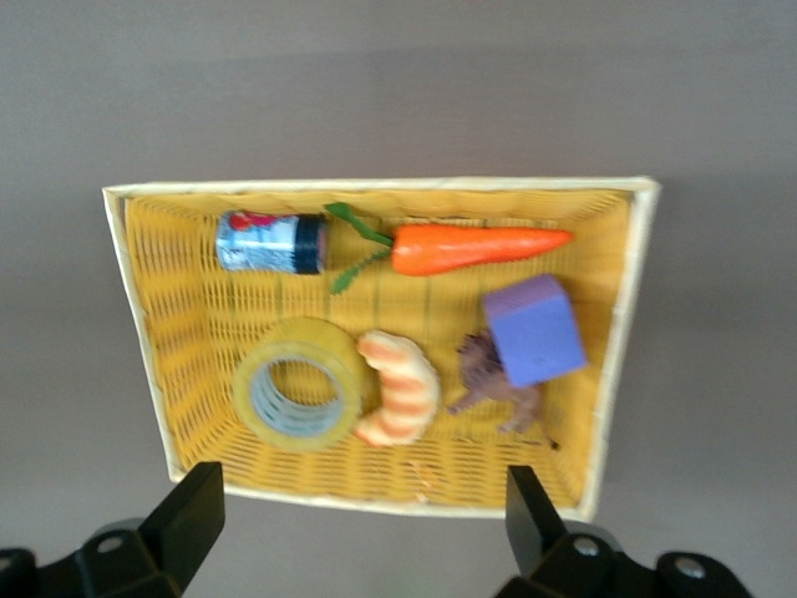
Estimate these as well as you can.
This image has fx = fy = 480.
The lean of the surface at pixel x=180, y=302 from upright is 24 degrees.
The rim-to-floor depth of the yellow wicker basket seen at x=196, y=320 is 6.5 cm.
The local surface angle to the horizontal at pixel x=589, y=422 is 71 degrees.
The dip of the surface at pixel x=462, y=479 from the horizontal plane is 63 degrees.
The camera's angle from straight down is 21 degrees.
